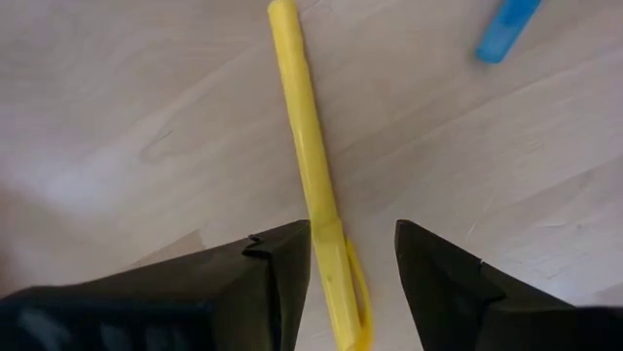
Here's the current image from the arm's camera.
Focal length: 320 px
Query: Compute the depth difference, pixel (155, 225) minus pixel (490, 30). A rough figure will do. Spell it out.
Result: three centimetres
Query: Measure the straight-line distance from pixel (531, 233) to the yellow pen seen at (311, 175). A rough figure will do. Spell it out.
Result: nine centimetres
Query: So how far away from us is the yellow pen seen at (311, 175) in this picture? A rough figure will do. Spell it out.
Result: eleven centimetres
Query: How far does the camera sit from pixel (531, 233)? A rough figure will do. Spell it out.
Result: twelve centimetres
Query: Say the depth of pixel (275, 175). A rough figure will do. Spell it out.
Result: twelve centimetres
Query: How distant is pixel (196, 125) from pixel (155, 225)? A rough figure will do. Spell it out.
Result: five centimetres
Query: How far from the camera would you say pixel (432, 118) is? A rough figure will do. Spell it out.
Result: eleven centimetres
